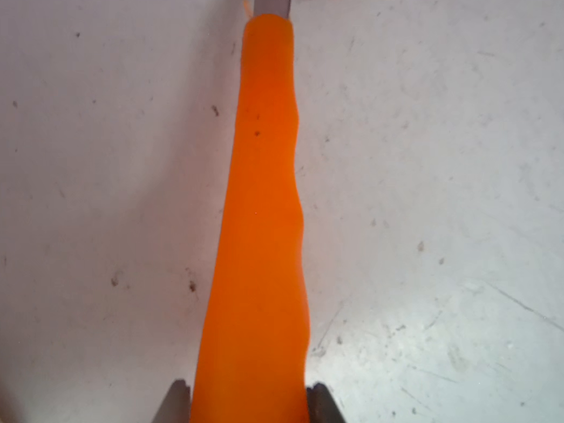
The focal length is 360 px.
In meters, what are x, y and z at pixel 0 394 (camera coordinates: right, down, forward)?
(-0.112, 0.068, 0.133)

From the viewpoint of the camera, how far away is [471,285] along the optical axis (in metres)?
0.15

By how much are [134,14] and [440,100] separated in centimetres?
12.2

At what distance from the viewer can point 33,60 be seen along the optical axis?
0.428 ft

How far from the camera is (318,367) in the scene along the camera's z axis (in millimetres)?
145

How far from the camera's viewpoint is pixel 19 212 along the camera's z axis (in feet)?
0.43

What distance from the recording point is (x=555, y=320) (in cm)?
15.2

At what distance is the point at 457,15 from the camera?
145mm

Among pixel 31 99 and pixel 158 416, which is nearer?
pixel 158 416

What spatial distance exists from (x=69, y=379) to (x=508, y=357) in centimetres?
17.0

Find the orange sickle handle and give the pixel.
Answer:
[259,216]

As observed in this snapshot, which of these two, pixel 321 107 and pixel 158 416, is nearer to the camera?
pixel 158 416

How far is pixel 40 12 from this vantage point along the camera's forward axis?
13.0 cm

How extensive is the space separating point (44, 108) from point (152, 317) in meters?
0.09

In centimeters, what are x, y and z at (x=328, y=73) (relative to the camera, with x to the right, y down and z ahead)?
(1.7, -5.0, 14.1)

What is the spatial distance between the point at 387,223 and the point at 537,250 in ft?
0.19

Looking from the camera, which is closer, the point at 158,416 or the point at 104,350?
the point at 158,416

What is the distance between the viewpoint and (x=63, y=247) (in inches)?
5.26
